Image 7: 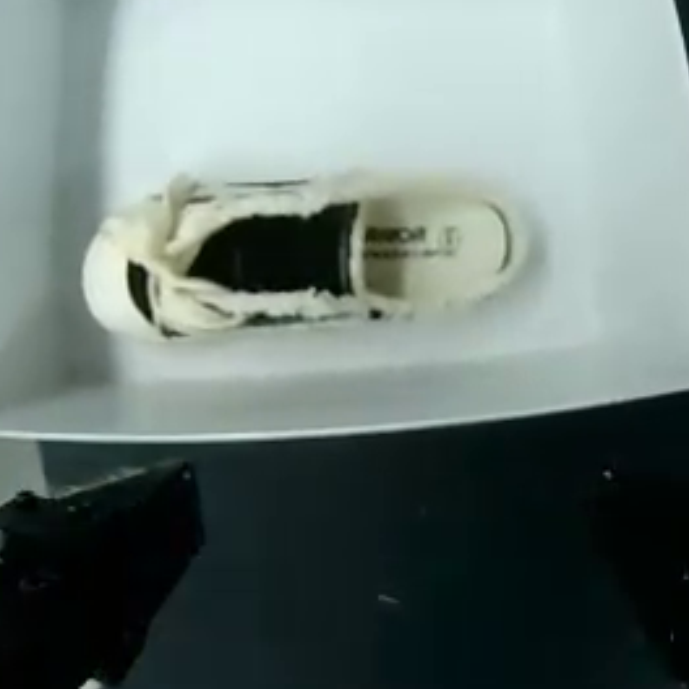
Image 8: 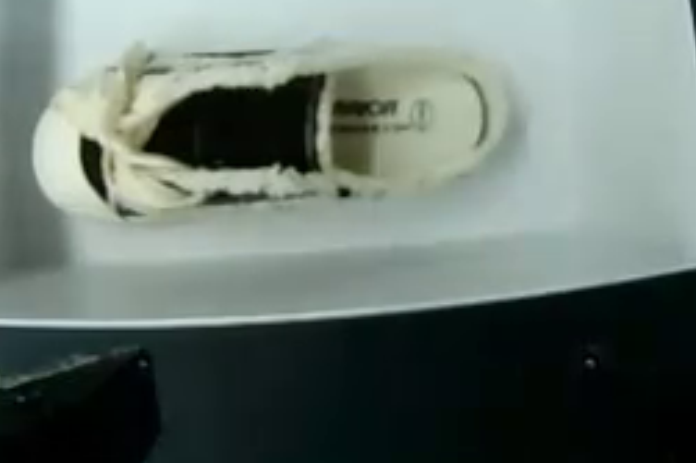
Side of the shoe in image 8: left.
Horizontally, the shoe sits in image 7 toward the left.
